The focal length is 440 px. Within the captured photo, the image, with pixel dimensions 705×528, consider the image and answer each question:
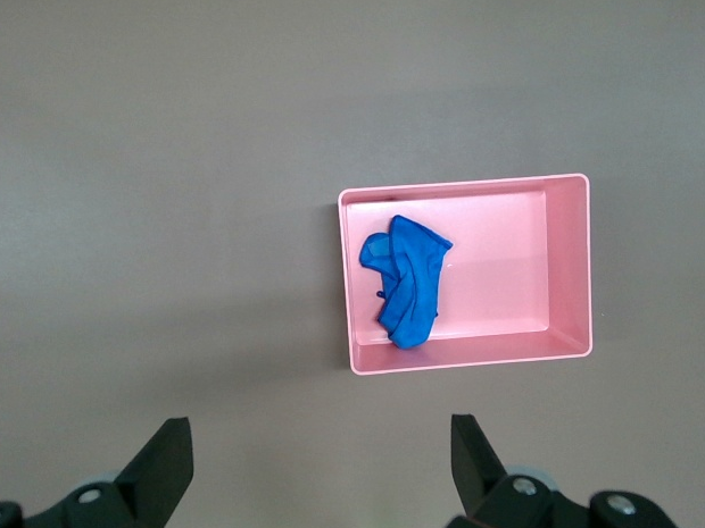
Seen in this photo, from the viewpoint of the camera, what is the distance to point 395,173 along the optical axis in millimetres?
643

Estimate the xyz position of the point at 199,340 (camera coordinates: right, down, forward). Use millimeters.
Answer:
(-230, 115, 660)

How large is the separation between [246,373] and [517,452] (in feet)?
1.457

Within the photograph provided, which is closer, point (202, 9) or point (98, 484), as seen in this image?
point (98, 484)

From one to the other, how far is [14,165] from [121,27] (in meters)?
0.251

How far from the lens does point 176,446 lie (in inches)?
5.41

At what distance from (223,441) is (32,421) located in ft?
0.961

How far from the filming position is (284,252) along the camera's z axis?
65.0cm

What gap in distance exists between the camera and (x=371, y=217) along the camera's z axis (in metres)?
0.651

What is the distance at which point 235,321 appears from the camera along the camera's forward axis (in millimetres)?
658

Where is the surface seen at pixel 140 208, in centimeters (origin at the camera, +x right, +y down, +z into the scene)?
(-30.9, -8.1, 63.8)

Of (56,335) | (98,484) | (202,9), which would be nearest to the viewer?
(98,484)

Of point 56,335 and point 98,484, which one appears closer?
point 98,484

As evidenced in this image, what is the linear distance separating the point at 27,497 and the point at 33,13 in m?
0.722

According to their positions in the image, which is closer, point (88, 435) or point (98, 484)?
point (98, 484)

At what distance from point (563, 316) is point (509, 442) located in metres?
0.220

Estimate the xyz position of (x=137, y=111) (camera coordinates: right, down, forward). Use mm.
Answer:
(-308, -218, 624)

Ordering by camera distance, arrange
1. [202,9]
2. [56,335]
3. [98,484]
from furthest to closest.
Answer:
[56,335], [202,9], [98,484]

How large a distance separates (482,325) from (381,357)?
0.171 meters

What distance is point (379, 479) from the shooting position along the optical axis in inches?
27.20

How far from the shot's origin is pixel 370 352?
2.106ft

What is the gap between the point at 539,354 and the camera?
1.929 feet

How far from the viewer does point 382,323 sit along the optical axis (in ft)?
2.132
